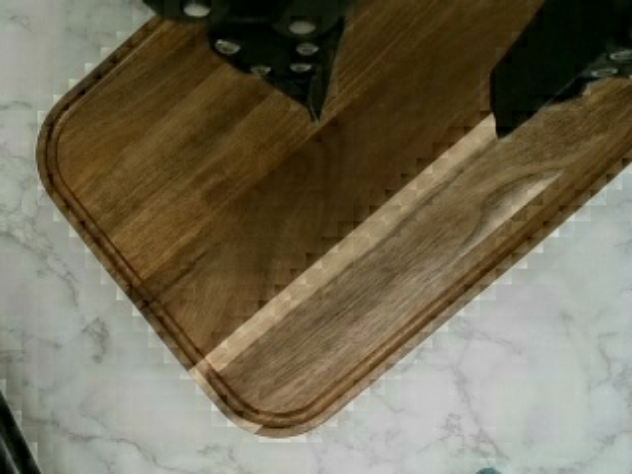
Prompt: Give me the range from the camera to the wooden cutting board at column 309, row 257. Report lengths in cm.
Response: 43.7

